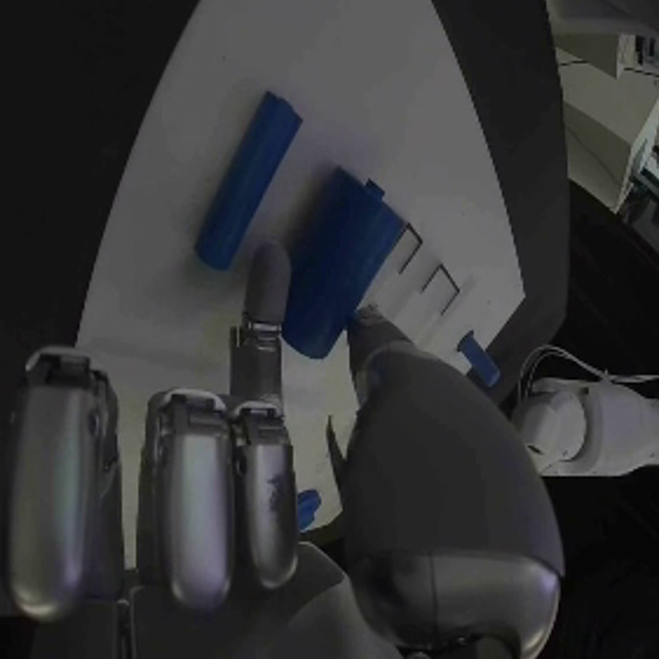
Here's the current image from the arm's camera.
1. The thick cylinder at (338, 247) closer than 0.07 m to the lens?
no
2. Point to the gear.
I can't tell, because I don't see any gear.
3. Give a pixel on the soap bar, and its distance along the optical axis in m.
I can't find the soap bar in this picture.
